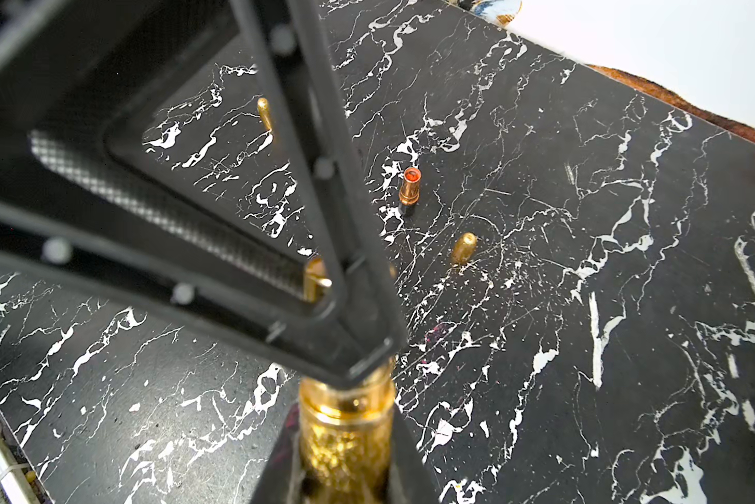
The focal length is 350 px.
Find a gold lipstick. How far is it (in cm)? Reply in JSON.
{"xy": [343, 449], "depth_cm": 6.5}
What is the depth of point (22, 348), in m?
0.351
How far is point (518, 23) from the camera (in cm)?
50.3
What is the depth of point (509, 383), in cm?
31.0
